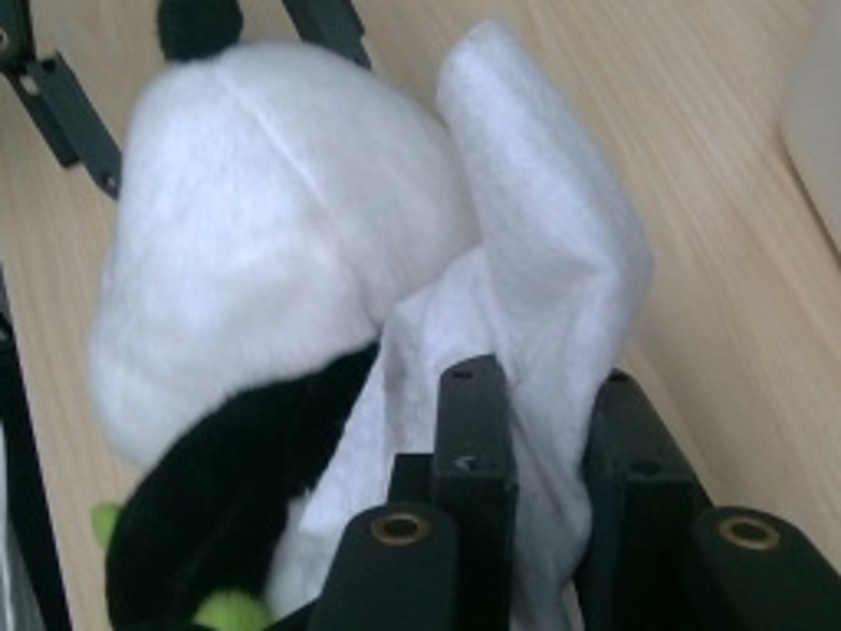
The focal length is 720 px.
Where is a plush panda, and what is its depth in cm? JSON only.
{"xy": [297, 211], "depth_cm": 14.2}
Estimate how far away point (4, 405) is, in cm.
37.4
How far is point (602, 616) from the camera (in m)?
0.078
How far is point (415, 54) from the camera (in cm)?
32.2
